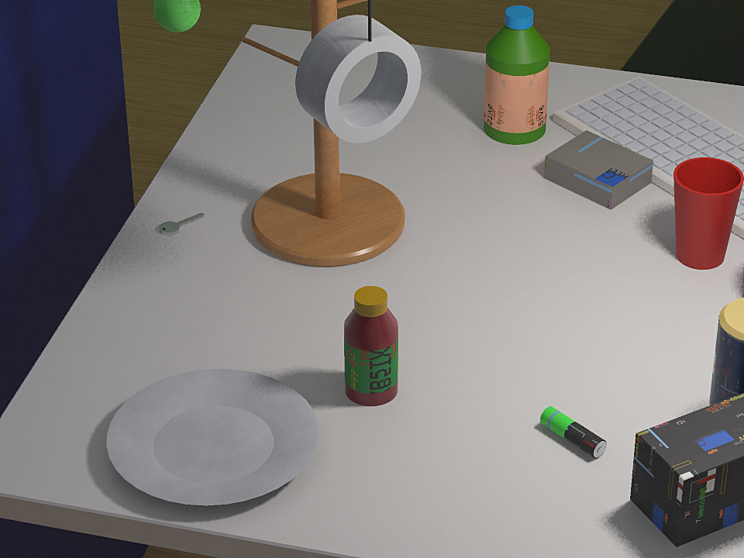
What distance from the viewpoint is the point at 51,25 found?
2372 millimetres

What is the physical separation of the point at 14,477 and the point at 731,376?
63.5 cm

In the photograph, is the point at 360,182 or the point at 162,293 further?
the point at 360,182

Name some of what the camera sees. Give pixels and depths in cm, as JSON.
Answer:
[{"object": "plate", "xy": [212, 437], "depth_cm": 189.1}, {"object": "key", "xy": [176, 226], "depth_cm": 216.4}]

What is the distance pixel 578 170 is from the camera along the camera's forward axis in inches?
86.61

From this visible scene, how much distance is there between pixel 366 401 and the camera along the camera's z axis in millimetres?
1929

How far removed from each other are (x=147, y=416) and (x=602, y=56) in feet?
7.899

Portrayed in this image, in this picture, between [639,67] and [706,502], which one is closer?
[706,502]

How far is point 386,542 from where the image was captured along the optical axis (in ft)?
5.851

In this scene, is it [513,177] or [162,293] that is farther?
[513,177]

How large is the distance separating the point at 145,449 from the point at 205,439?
55mm

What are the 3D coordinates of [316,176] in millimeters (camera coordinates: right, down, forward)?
(-56, -104, 2131)

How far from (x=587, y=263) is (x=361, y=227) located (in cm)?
23.2

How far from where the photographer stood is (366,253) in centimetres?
211.3

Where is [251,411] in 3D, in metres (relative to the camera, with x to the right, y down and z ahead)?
(-0.110, 0.120, 1.920)

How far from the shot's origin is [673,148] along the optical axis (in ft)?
7.410

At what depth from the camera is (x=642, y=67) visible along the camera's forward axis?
320.4 centimetres

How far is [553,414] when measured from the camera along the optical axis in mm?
1893
